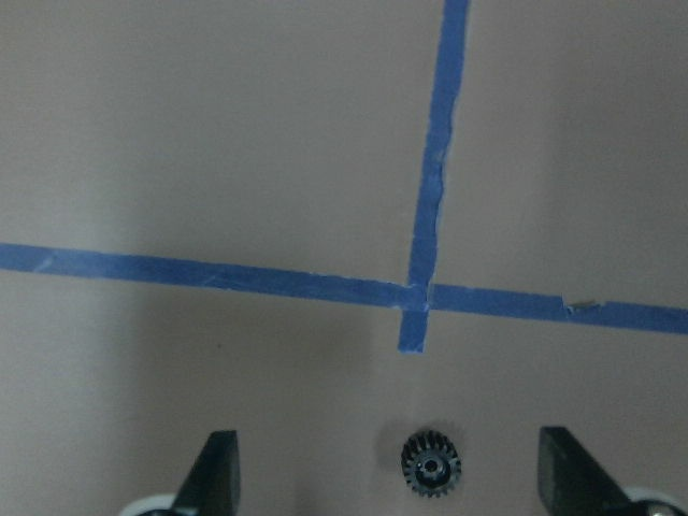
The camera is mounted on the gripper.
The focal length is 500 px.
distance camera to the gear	19.1 cm.
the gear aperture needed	2.1 cm.
